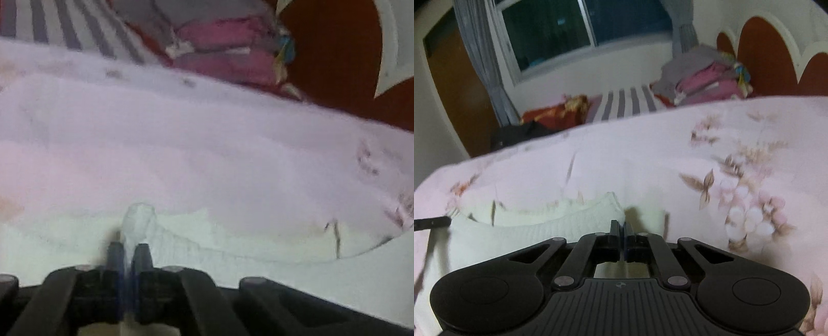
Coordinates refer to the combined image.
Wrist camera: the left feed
| the bed seen at (x=140, y=146) distance from lens | 0.29 metres. |
| depth of the spot at pixel (x=302, y=17) | 1.56 metres. |
| the cloth seen at (x=191, y=248) depth from viewpoint | 0.22 metres. |
| the bed seen at (x=140, y=146) to the cloth seen at (x=191, y=248) dist | 0.10 metres. |
| the spot at pixel (x=373, y=142) depth (from camera) | 0.65 metres. |
